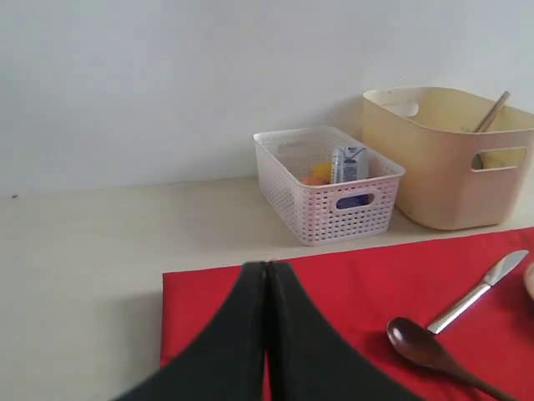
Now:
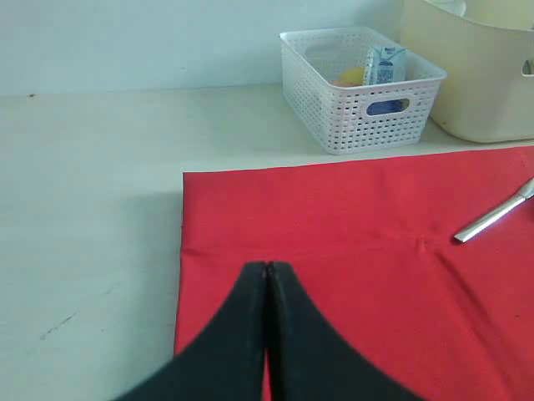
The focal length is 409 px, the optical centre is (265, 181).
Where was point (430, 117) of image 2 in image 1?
[396, 207]
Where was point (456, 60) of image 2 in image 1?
[413, 157]
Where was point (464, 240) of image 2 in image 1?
[436, 331]
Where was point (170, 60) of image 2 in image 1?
[151, 160]
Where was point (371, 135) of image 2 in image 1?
[343, 227]
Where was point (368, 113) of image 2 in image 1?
[337, 207]
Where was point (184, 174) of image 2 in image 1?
[164, 274]
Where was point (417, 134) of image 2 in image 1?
[385, 223]
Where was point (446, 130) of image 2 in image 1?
[412, 219]
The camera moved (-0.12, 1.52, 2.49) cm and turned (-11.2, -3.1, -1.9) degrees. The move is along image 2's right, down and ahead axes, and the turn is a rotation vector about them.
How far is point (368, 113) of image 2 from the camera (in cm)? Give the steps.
In image 1: (337, 207)
Lens distortion: small
Corrected for the turn = (337, 207) rotated by (11.2, 3.1, 1.9) degrees = (361, 129)
Parallax in y = 129 - 113 = 16 px
Pixels from centre = 129 - 181 = -52 px
Depth = (focal length * move down - pixels from centre * move ahead) / parallax = (409 * 1.52 - (-52) * 2.49) / 16 = (621.68 - (-129.48)) / 16 = 751.16 / 16 = 46.9 cm
